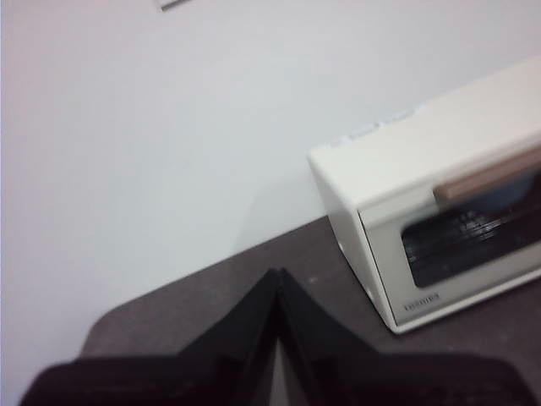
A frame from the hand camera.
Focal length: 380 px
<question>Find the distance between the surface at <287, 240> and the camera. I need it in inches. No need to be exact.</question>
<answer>The range from the camera to the surface at <287, 240> is 31 inches.</answer>
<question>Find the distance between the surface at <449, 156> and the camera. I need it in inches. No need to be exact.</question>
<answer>The range from the camera to the surface at <449, 156> is 15 inches.</answer>
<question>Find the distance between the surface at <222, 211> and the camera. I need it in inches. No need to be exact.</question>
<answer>The range from the camera to the surface at <222, 211> is 30 inches.</answer>
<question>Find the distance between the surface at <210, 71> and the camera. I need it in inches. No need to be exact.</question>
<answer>The range from the camera to the surface at <210, 71> is 26 inches.</answer>
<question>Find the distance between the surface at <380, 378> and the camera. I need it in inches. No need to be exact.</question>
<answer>The range from the camera to the surface at <380, 378> is 2 inches.</answer>
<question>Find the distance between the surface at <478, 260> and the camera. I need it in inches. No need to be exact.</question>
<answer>The range from the camera to the surface at <478, 260> is 17 inches.</answer>
